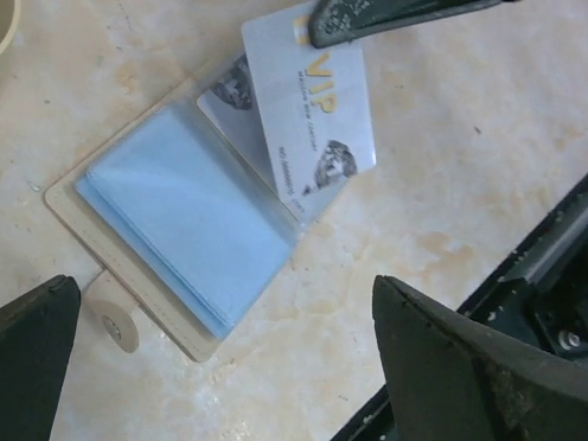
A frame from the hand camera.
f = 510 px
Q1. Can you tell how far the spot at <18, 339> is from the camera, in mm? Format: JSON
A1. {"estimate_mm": 100}

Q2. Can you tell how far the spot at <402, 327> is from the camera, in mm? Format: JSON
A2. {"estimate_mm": 130}

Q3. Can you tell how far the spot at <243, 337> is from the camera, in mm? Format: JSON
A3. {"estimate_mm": 248}

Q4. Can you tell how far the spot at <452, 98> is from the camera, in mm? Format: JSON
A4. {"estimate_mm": 389}

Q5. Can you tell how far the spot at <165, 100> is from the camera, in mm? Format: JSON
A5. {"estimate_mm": 250}

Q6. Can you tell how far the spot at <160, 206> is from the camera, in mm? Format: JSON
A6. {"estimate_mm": 226}

